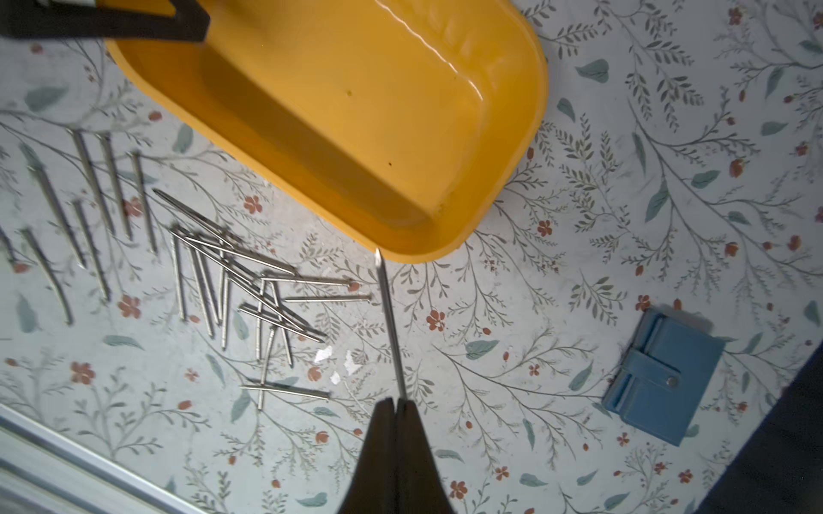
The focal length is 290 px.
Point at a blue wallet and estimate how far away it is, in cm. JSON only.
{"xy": [664, 378], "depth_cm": 27.6}
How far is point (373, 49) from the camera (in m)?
0.227
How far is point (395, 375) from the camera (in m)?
0.261
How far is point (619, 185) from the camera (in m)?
0.271
